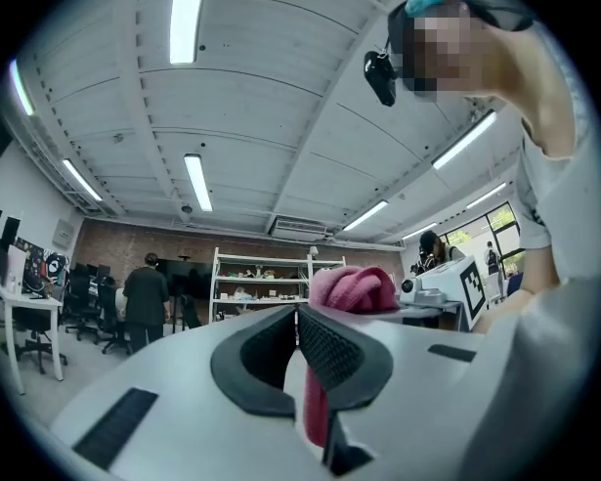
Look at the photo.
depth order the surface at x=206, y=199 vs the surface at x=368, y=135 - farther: surface at x=206, y=199
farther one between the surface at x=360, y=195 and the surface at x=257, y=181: surface at x=360, y=195
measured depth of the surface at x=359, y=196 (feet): 10
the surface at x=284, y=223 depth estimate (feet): 12
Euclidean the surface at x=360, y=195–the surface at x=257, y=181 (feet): 7
